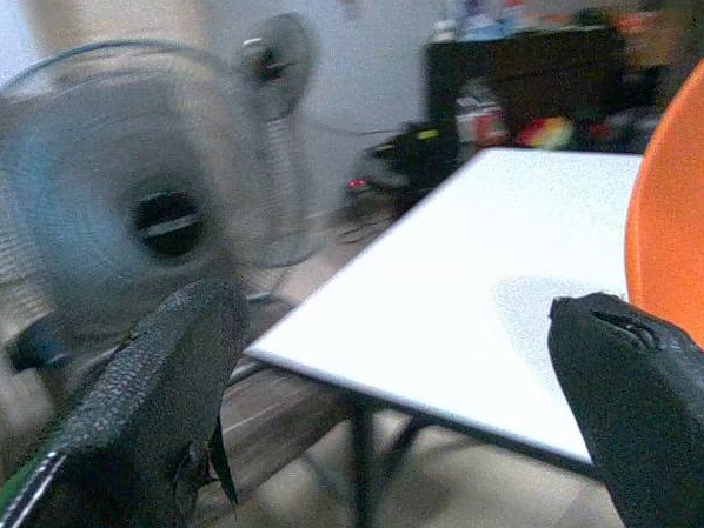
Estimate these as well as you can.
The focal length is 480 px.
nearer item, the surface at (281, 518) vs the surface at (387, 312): The surface at (387, 312)
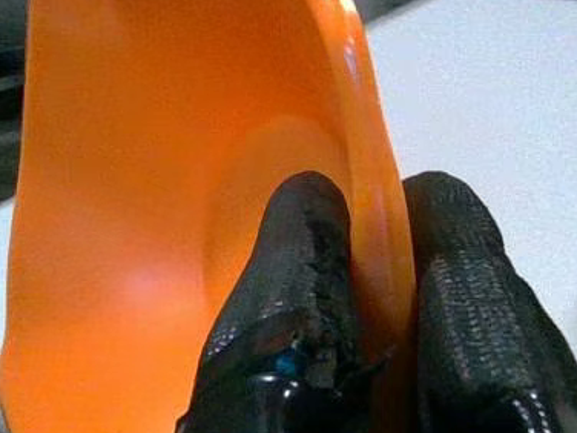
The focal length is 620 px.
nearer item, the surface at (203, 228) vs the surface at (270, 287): The surface at (270, 287)
